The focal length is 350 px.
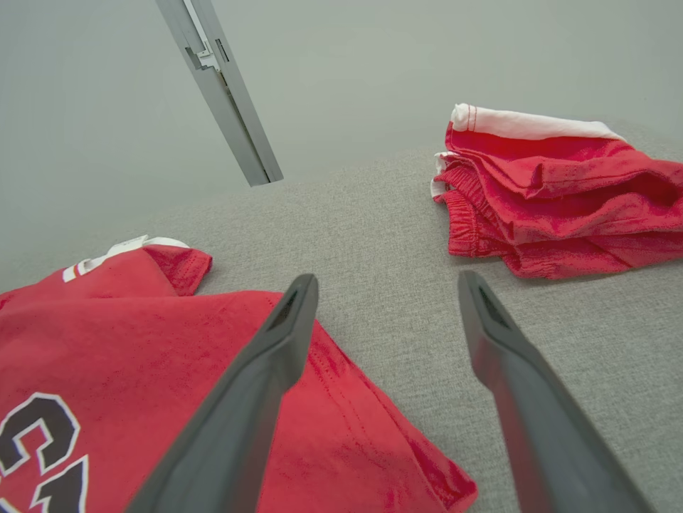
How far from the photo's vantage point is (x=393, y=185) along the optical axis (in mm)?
346

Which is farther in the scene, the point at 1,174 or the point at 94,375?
the point at 1,174

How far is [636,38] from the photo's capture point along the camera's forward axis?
564mm

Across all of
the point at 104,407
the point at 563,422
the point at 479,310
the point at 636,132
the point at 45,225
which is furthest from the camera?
the point at 45,225

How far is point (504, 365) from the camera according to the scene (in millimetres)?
74

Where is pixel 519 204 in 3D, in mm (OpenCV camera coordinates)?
(102, -30, 193)

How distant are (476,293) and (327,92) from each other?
63.7 cm

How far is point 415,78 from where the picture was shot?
62.7 cm

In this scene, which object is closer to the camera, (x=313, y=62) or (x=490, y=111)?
(x=490, y=111)

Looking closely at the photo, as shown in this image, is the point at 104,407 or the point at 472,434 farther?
the point at 104,407

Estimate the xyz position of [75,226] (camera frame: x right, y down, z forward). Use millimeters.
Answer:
(-608, -67, 840)

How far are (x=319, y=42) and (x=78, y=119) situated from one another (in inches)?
18.78

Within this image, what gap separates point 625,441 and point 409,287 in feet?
0.445

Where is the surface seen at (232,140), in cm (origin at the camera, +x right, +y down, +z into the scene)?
(-21.5, -23.0, 71.3)

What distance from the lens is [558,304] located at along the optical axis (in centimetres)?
19.4

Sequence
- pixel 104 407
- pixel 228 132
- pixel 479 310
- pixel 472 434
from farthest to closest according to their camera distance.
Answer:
pixel 228 132
pixel 104 407
pixel 472 434
pixel 479 310

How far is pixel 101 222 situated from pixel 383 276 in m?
0.824

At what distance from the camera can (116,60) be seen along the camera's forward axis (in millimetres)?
622

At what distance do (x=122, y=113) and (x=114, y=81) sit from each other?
0.057 m

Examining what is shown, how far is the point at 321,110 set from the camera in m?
0.669

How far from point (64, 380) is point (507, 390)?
243 millimetres

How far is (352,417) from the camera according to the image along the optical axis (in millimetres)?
158

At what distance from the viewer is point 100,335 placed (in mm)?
212
